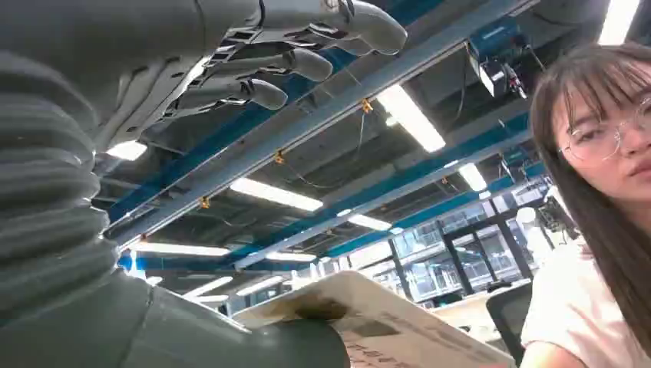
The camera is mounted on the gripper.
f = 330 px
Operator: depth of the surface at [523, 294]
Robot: The distance between the lens and the surface at [523, 294] is 34.0 inches.
